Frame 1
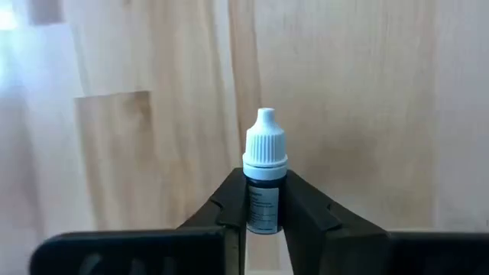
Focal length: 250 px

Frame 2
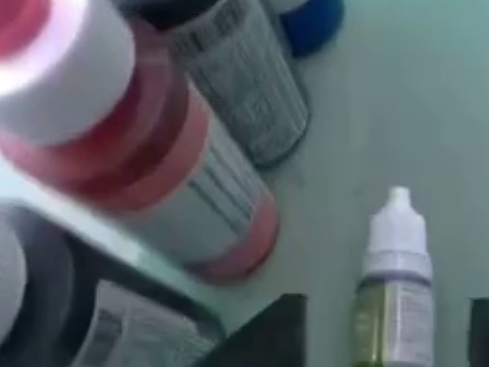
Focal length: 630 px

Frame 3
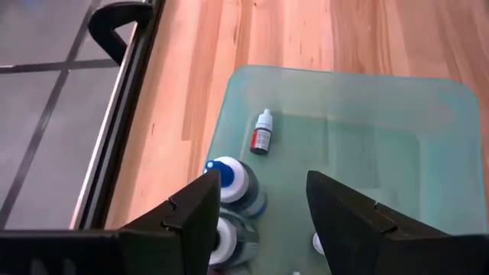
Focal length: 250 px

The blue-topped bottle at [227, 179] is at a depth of fifteen centimetres.
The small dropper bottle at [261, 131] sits twenty-five centimetres from the camera.
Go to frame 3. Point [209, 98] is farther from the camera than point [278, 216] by seven centimetres.
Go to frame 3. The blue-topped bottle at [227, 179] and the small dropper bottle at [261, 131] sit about eleven centimetres from each other.
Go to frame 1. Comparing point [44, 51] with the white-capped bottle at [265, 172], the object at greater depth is point [44, 51].
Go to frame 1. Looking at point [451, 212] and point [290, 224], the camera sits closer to point [290, 224].
